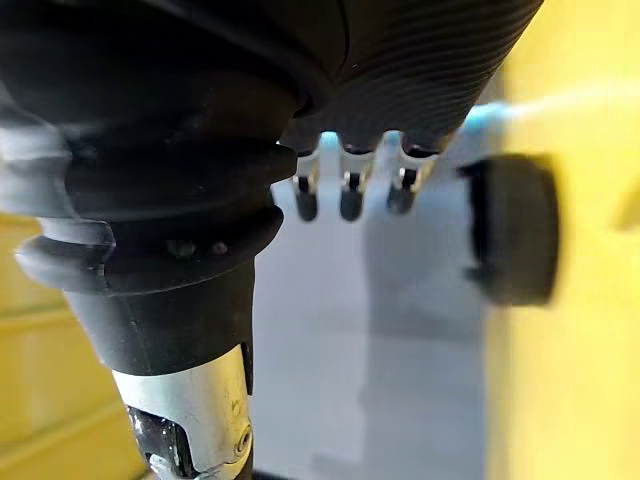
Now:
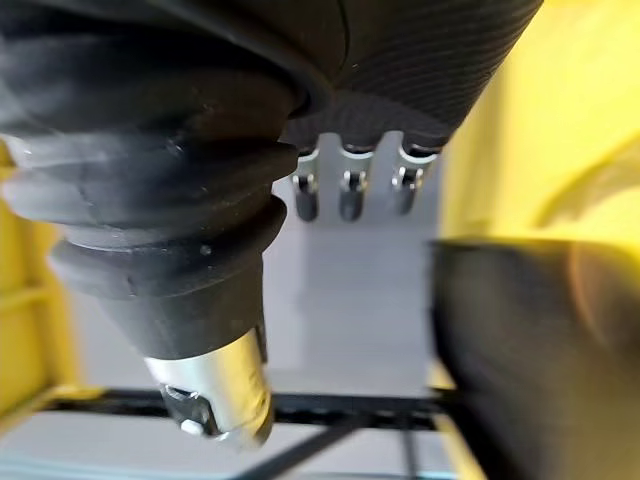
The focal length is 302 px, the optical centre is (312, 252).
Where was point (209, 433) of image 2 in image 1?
on the gripper
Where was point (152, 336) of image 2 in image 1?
on the gripper
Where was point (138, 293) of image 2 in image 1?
on the gripper
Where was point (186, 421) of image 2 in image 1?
on the gripper
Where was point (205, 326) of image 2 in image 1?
on the gripper
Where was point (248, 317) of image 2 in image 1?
on the gripper
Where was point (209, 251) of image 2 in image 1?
on the gripper
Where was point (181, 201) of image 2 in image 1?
on the gripper
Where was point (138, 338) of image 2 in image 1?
on the gripper
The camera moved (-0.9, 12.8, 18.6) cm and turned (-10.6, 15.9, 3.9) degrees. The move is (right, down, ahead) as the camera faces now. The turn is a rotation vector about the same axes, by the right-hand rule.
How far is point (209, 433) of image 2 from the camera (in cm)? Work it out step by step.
Match in image 1: it moves with the camera, so can't triangulate
Depth by eye ~ 8.8 cm
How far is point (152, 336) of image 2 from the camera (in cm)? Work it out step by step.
Match in image 1: it moves with the camera, so can't triangulate
Depth by eye ~ 7.0 cm
